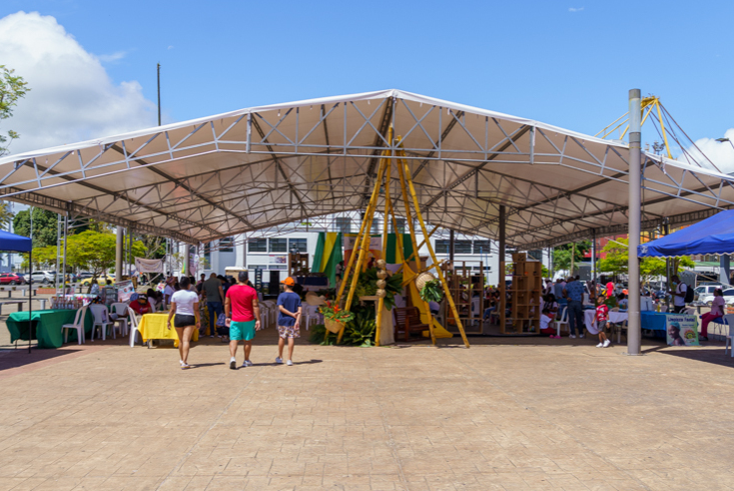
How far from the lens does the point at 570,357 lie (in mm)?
12079

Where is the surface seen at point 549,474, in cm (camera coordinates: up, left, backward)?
(-177, -141, -485)

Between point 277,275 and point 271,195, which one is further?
point 277,275

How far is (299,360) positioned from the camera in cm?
1155

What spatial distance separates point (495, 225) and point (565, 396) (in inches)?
775

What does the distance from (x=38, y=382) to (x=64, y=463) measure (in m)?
4.52

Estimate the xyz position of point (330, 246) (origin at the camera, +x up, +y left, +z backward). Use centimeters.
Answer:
(-2, 119, -2166)

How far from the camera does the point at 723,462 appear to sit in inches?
200

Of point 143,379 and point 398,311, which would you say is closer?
point 143,379

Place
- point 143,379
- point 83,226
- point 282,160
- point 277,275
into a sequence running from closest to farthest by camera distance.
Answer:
point 143,379, point 282,160, point 277,275, point 83,226

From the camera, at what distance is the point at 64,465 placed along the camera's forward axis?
205 inches

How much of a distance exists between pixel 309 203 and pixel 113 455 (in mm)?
20206

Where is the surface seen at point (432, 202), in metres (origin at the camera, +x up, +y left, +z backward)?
(1.56, -2.40, -23.56)

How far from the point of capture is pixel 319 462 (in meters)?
5.20

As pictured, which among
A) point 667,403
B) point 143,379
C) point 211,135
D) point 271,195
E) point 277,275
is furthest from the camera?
point 277,275

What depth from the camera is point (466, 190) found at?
20943 mm

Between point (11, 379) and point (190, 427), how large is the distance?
4.58 metres

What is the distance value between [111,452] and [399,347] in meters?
8.69

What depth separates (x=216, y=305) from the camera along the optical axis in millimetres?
15157

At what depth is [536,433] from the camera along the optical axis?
20.1 feet

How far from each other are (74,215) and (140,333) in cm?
691

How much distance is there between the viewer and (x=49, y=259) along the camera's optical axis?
4002cm

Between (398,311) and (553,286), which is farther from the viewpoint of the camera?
(553,286)
